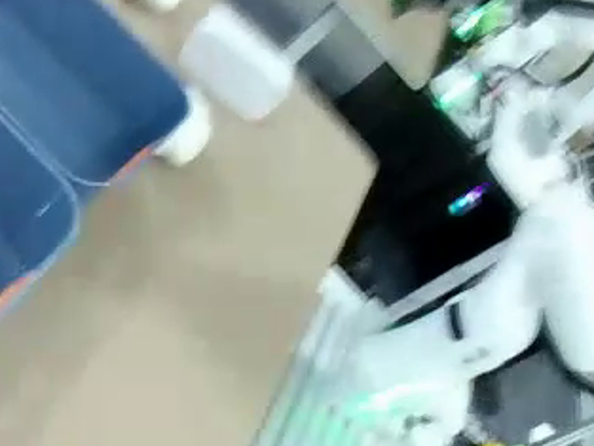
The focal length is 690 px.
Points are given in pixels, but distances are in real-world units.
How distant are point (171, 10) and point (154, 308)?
451 millimetres

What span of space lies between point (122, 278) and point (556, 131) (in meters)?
2.079

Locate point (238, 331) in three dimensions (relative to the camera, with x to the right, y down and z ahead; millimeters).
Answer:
(-56, 102, 646)

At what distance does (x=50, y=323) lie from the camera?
0.502 meters

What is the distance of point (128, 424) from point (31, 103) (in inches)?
11.99

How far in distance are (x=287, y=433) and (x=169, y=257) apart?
1.023 ft

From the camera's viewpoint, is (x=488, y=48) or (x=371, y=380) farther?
(x=488, y=48)

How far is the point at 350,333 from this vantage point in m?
1.026

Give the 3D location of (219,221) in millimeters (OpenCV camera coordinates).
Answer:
(-80, -2, 708)

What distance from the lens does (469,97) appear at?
1.805 metres

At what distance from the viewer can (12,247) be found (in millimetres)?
500

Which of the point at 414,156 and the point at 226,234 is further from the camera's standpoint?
the point at 414,156

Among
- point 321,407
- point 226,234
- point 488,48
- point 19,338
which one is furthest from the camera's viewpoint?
point 488,48

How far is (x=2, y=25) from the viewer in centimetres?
62.1

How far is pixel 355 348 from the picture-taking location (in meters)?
1.015

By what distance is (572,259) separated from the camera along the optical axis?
2.555 feet

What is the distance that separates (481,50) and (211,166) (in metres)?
1.328

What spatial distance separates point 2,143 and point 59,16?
0.219 metres

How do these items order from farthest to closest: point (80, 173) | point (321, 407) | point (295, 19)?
point (295, 19) > point (321, 407) > point (80, 173)

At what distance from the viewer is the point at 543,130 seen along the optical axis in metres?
2.228

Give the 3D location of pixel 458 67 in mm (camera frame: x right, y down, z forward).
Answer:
(456, -448, 1896)

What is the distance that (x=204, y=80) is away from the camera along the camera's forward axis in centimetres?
83.0
